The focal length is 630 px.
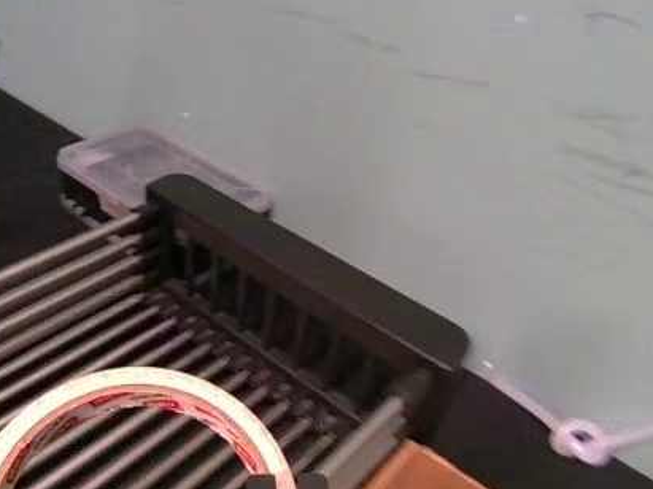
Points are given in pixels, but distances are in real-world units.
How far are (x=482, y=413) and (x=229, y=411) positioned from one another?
0.771 feet

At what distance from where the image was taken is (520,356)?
37.8 centimetres

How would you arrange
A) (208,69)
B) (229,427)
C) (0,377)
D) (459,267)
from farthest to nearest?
1. (208,69)
2. (459,267)
3. (0,377)
4. (229,427)

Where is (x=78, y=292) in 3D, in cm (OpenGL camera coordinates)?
(-14.5, -2.8, -35.4)

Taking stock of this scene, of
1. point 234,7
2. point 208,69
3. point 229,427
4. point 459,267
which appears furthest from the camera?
point 208,69

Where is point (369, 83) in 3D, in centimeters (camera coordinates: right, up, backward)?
(2.4, 9.3, -37.7)

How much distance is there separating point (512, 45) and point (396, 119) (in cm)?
7.8

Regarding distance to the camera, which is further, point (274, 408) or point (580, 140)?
point (274, 408)

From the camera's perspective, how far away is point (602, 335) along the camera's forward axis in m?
0.34

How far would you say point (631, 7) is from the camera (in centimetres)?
28.1

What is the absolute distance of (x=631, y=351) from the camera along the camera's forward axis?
0.33 meters

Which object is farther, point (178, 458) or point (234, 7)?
point (234, 7)

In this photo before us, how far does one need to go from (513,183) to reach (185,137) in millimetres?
276

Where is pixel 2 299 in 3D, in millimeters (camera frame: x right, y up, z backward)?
(-171, -29, -314)

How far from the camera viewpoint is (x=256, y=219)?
0.36 metres

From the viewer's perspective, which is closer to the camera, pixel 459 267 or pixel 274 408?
pixel 274 408

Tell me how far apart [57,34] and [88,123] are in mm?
84

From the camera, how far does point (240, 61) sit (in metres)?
0.44

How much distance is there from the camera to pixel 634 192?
30.5cm

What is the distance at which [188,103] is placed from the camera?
0.49 meters

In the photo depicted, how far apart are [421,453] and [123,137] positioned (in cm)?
35.8

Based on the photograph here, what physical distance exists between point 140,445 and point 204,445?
0.108ft

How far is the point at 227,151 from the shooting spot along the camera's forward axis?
481 millimetres
